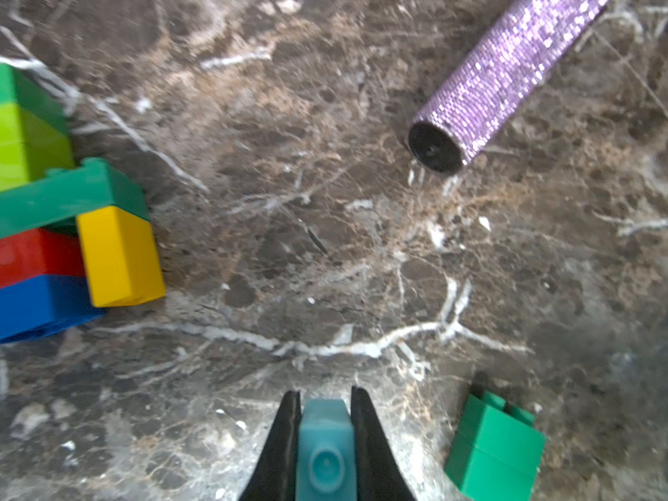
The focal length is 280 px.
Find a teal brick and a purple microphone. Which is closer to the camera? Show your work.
Teal brick: at (324, 451), depth ≈ 7.2 cm
Purple microphone: at (507, 78), depth ≈ 14.1 cm
Comparison: 7.2 < 14.1
Closer to the camera: teal brick
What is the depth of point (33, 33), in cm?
16.7
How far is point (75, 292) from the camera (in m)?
0.128
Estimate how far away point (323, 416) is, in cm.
8.3
